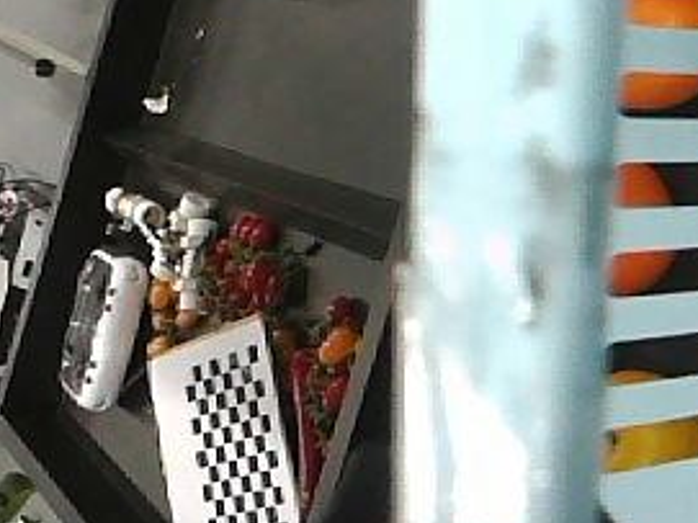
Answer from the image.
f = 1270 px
How far from the camera would you say the spot at <207, 315> is (inches)?
48.2
How far from the camera would you say the spot at <498, 114> is (inches)?
3.0
How far from the camera would you say the spot at <377, 57> is (inches)?
43.3
How far from the camera would you say the spot at <222, 480> is (inches)?
45.2
How far from the camera would you say the spot at <500, 418> is (inches)?
3.1
How far from the camera would you say the spot at <117, 32> is (inches)?
56.6
Please report the distance between the lens and the spot at <215, 410>. Measure in inches.
45.5
